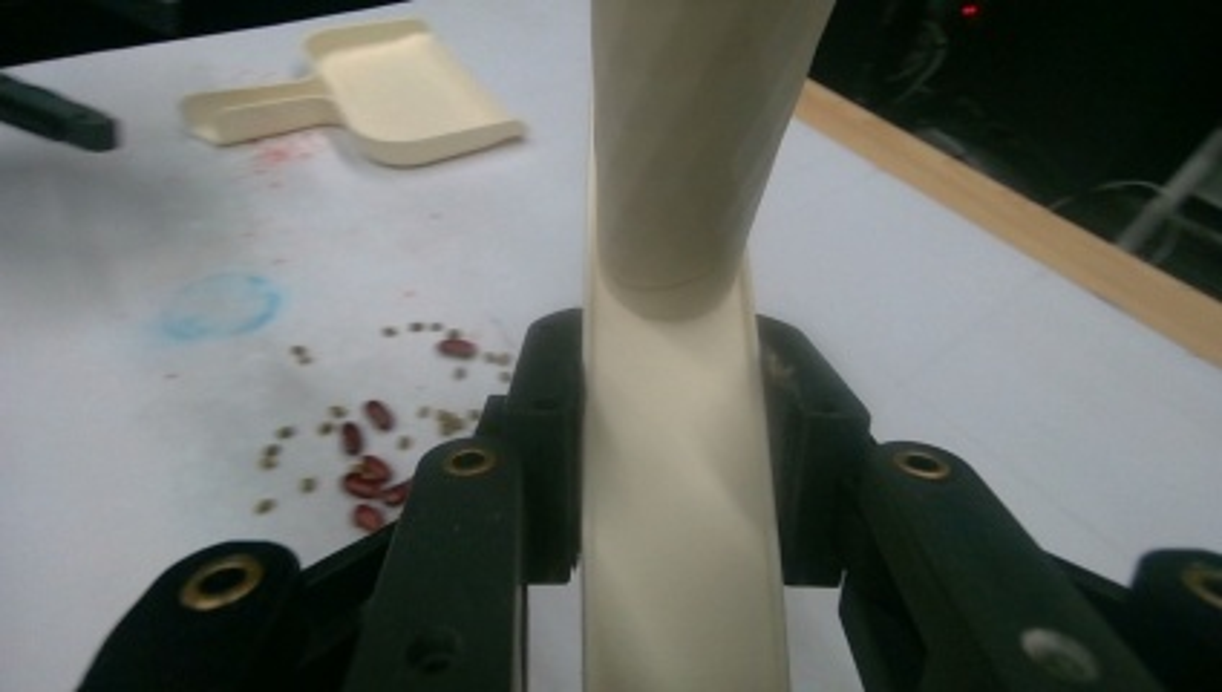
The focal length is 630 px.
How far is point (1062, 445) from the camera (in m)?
0.278
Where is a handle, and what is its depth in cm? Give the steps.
Pixel: (232, 116)
Opposite edges: (190, 122), (332, 102)
Span in pixels = √((332 − 190)² + (122 − 102)²) = 143 px
Physical span ≈ 8.4 cm
Depth = focal length × physical span ÷ span in pixels = 630 × 8.4 ÷ 143 = 37.0 cm
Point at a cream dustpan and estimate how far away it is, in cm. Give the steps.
Pixel: (387, 87)
Opposite edges: (187, 123), (475, 82)
Span in pixels = √((475 − 187)² + (123 − 82)²) = 291 px
Physical span ≈ 18.4 cm
Depth = focal length × physical span ÷ span in pixels = 630 × 18.4 ÷ 291 = 39.8 cm
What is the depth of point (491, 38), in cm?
50.5
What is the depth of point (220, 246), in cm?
32.0
